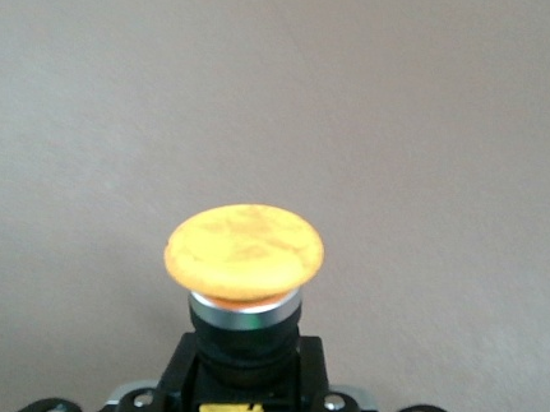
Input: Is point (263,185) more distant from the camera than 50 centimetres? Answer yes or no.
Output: No.
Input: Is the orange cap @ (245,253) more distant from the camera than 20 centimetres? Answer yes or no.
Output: No.
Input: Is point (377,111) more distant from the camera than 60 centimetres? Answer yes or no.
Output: No.
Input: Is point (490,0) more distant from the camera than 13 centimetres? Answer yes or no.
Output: Yes.
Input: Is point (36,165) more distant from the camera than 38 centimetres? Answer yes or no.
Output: No.
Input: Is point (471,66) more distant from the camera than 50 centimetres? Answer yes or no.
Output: No.
